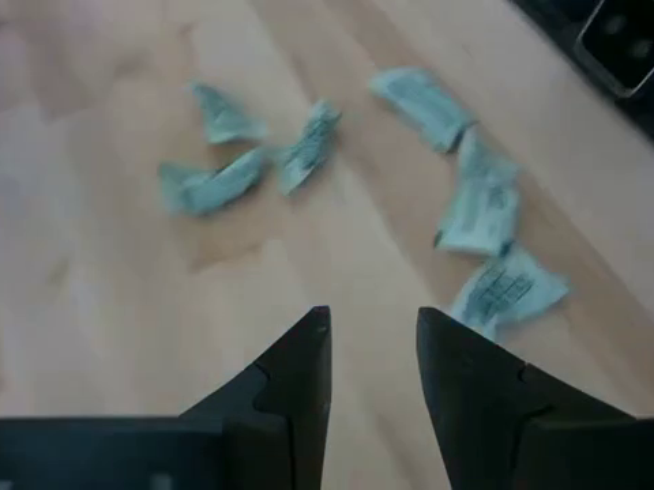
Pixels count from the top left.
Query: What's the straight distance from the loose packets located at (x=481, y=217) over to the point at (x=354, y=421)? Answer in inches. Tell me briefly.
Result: Approximately 4.0 inches.
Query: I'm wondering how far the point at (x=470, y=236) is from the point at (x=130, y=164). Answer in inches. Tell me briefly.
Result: Just about 6.7 inches.
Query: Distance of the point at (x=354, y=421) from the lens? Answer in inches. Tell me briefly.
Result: 6.6 inches.
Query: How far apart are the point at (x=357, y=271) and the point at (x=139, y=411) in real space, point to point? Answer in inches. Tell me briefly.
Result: Straight line: 4.1 inches.
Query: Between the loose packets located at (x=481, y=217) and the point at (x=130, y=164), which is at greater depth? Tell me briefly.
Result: The point at (x=130, y=164) is more distant.
